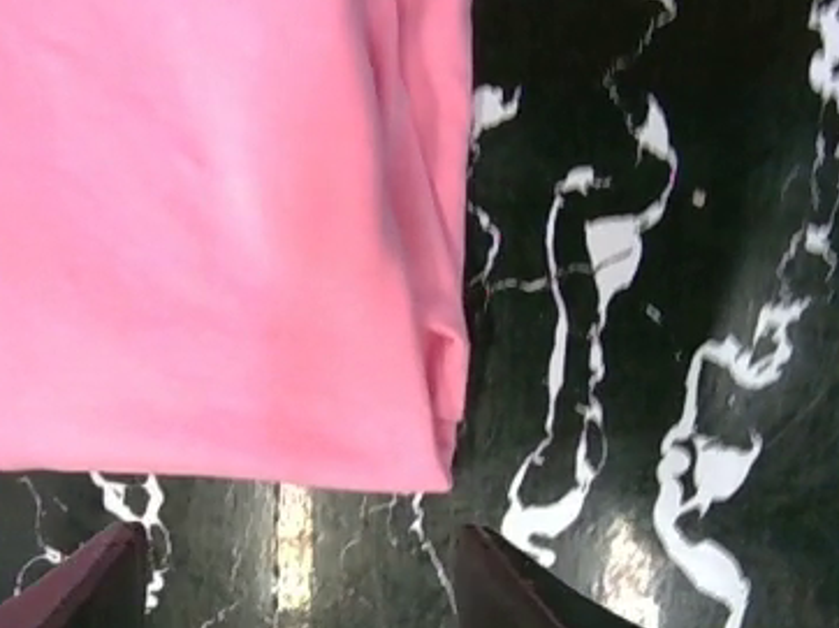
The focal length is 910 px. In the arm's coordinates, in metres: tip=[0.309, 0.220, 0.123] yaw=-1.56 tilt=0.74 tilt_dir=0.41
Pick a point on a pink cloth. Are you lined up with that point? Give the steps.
Pink cloth: pixel (70, 163)
Going straight down, the gripper lands at: (422, 437)
Gap right in the image ≈ -0.090 m
Gap up in the image ≈ 0.071 m
Image right, in the arm's axes = (cos(yaw), sin(yaw)) = (cos(-1.56), sin(-1.56)) = (0.011, -1.000)
Image up, in the arm's axes = (-sin(yaw), cos(yaw)) = (1.000, 0.011)
Move = gap right × image right + gap up × image up = -0.090 × (0.011, -1.000) + 0.071 × (1.000, 0.011) = (0.070, 0.091) m
New position = tip + move = (0.309, 0.220) + (0.070, 0.091) = (0.379, 0.311) m
Length of the move = √(0.070² + 0.091²) = 0.115 m
Lined up (within 0.02 m)? 0.115 ≥ 0.02, so no
